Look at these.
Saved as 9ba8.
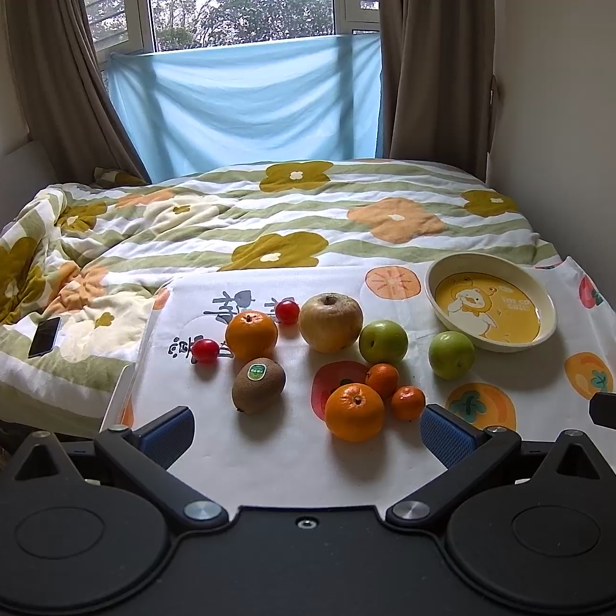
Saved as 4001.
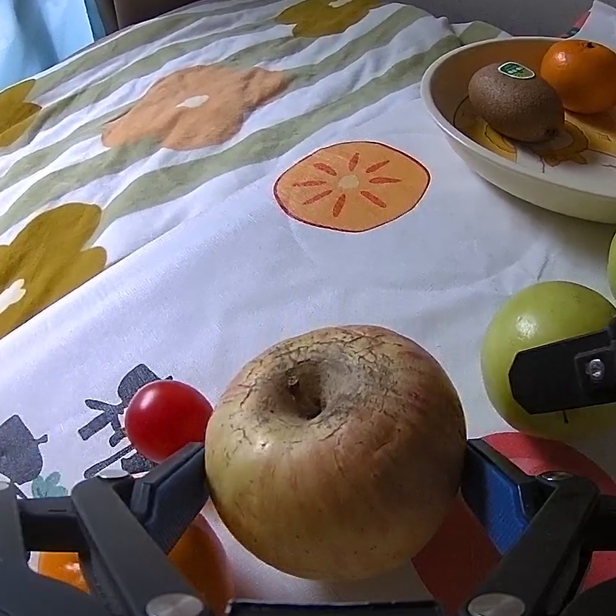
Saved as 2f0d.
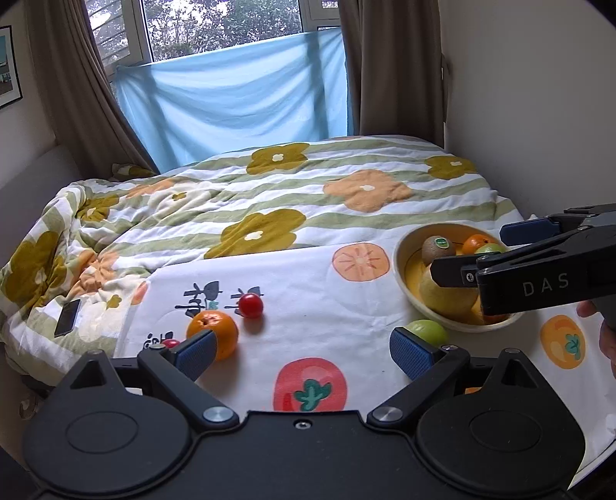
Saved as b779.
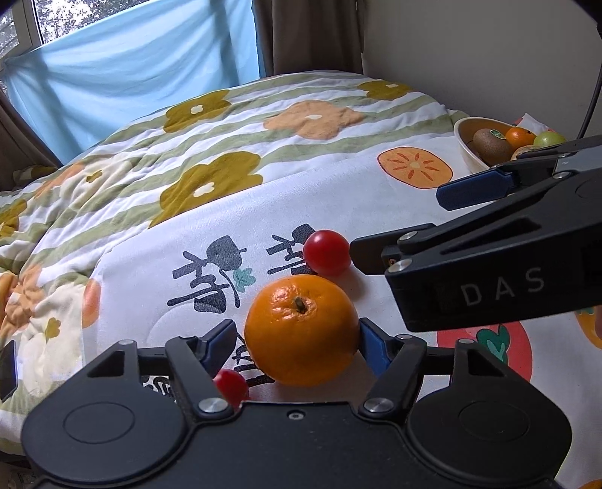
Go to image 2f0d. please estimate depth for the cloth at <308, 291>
approx. 37.5 cm

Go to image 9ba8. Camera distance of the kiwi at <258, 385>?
approx. 34.7 cm

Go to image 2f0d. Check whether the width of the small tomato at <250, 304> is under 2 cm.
no

